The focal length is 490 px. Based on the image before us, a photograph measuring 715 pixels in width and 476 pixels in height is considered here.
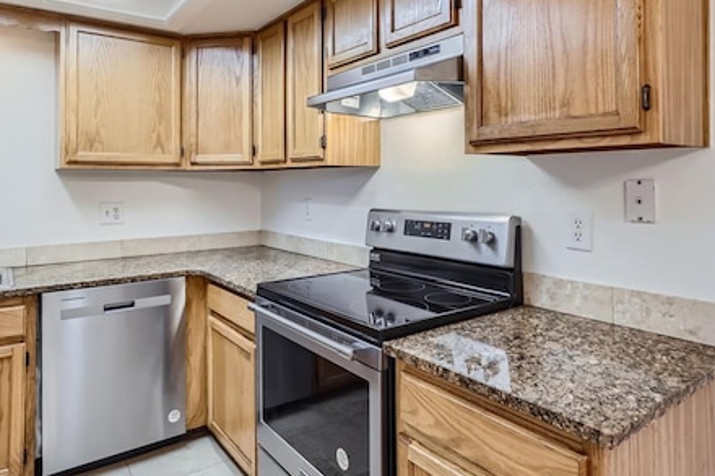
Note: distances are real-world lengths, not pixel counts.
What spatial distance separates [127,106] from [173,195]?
0.62 metres

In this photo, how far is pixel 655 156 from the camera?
129 centimetres

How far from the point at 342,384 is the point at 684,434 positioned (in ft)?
2.69

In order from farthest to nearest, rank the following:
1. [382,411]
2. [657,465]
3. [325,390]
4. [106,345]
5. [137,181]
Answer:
[137,181], [106,345], [325,390], [382,411], [657,465]

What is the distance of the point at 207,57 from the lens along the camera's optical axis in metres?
2.58

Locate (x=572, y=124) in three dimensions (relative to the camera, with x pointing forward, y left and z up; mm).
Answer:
(1171, -517, 277)

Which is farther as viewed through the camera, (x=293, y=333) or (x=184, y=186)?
(x=184, y=186)

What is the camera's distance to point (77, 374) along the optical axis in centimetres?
208

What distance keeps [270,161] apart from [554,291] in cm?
152

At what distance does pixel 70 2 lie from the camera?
6.85ft

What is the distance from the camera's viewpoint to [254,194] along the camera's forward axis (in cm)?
317

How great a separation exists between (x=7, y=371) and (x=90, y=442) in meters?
0.47

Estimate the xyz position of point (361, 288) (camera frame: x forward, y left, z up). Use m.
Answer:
(1.83, -0.01, -0.18)

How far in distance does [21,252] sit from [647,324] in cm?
268

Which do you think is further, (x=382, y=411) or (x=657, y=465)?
(x=382, y=411)

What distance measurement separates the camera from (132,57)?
7.94ft

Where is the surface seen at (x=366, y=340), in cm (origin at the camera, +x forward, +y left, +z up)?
(132, -2, -27)

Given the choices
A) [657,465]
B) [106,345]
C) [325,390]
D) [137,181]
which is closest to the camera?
[657,465]

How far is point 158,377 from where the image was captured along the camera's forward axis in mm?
2289

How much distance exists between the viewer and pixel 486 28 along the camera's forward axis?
1.34 m

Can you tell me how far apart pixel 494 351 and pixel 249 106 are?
76.4 inches

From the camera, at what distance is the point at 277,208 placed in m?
3.05

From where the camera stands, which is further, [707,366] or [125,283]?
[125,283]
